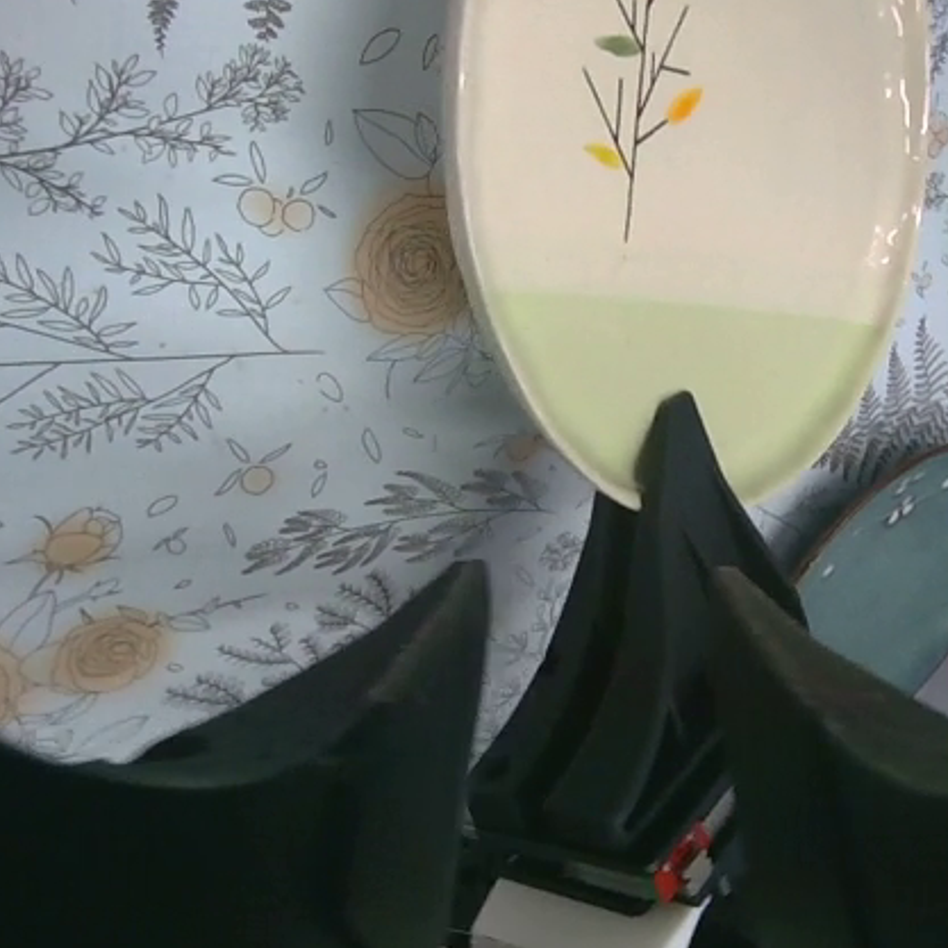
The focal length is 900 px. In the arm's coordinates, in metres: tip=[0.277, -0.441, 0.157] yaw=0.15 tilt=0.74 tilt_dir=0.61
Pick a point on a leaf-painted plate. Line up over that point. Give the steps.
Leaf-painted plate: pixel (687, 105)
Going straight down, the gripper lands at: (278, 332)
Error right in the picture ≈ 0.115 m
Error up in the picture ≈ 0.048 m
Picture right, in the arm's axes = (cos(yaw), sin(yaw)) = (cos(0.15), sin(0.15)) = (0.989, 0.149)
Picture up, in the arm's axes = (-sin(yaw), cos(yaw)) = (-0.149, 0.989)
Move = error right × picture right + error up × picture up = 0.115 × (0.989, 0.149) + 0.048 × (-0.149, 0.989) = (0.107, 0.065) m
Goal = tip + move = (0.277, -0.441) + (0.107, 0.065) = (0.384, -0.376) m
Distance to move = √(0.107² + 0.065²) = 0.125 m
Lined up to begin with (within 0.02 m)? 0.125 ≥ 0.02, so no
